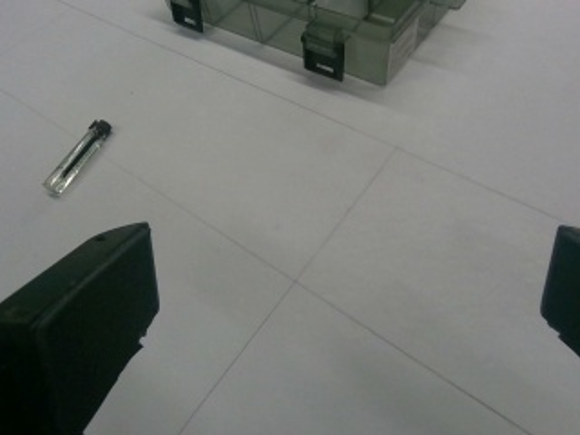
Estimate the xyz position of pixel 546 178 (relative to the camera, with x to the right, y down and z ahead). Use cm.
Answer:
(12.9, -2.0, 19.0)

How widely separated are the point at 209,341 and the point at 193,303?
0.79 inches

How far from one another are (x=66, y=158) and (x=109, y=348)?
19.6 centimetres

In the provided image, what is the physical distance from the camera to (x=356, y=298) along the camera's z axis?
0.174 m

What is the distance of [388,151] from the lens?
21.2cm

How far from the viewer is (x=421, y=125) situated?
21.8 cm

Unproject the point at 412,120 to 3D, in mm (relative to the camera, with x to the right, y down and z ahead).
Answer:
(70, -55, 221)

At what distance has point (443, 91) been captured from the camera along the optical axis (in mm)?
229

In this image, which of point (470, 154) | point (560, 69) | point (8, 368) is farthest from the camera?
point (560, 69)

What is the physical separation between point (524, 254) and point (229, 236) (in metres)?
0.139

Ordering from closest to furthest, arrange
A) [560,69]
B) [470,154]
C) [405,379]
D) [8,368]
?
[8,368] < [405,379] < [470,154] < [560,69]

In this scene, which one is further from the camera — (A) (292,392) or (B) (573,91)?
(B) (573,91)

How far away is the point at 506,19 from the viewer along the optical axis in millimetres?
256

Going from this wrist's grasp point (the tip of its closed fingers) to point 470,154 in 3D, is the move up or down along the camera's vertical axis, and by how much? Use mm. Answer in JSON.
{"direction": "up", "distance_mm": 40}

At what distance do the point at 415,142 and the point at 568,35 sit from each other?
0.134 metres

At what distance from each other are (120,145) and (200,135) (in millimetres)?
50

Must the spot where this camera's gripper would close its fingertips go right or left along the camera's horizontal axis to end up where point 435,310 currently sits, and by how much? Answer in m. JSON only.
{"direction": "right", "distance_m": 0.048}

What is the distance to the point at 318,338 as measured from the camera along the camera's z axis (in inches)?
6.59

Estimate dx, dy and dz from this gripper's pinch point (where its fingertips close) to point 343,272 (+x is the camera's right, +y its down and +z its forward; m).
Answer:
(0.010, 0.019, 0.069)

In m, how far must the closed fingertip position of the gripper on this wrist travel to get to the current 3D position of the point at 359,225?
0.082

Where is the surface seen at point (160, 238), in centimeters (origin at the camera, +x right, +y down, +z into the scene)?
(-6.6, 1.1, 20.5)

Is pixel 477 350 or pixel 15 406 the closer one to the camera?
pixel 15 406

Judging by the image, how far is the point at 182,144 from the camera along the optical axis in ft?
0.778

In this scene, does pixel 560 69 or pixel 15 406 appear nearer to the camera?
pixel 15 406

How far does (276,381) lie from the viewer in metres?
0.161

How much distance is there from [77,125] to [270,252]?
0.163 m

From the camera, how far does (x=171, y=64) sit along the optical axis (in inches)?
10.97
